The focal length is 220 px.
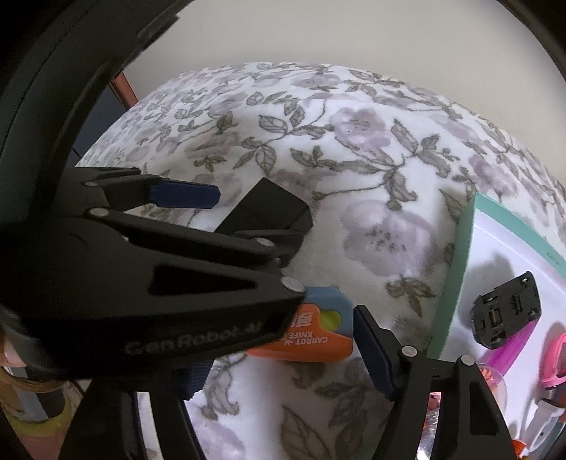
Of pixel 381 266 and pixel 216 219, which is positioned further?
pixel 216 219

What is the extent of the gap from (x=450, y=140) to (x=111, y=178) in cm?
29.2

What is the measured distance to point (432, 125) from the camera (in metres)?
0.177

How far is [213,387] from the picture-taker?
117 mm

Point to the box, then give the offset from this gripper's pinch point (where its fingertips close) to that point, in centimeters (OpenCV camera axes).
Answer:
[456, 280], offset (9.7, -1.9, -3.3)

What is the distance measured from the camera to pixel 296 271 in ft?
0.464

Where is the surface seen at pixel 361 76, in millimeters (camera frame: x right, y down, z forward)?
(119, -276, 251)

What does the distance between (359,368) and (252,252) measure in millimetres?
95

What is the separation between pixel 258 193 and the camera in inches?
5.46

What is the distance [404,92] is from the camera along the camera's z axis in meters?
0.216

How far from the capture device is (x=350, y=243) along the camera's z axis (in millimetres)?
143

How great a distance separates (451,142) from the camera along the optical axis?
0.537ft

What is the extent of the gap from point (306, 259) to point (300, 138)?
0.423 ft

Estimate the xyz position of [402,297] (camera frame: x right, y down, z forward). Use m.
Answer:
(0.072, 0.030, 0.121)

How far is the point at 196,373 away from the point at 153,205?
0.193m

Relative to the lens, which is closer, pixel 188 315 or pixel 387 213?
pixel 188 315

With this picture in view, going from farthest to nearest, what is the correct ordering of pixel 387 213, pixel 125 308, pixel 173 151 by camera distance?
pixel 173 151 > pixel 387 213 > pixel 125 308

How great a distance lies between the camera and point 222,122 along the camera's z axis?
242 millimetres
